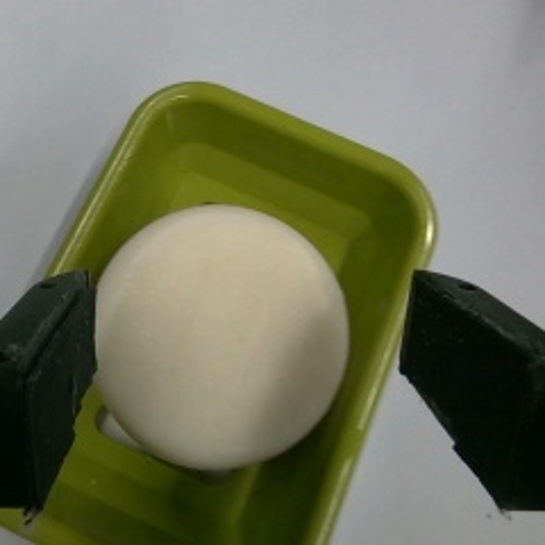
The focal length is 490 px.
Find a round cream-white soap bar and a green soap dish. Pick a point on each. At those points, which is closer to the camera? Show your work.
Round cream-white soap bar: at (221, 312), depth ≈ 11.5 cm
Green soap dish: at (212, 148), depth ≈ 16.3 cm
Compare the depths: 11.5 < 16.3
Answer: round cream-white soap bar
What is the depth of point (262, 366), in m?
0.113
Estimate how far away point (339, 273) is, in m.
0.160
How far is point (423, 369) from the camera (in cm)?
9.3
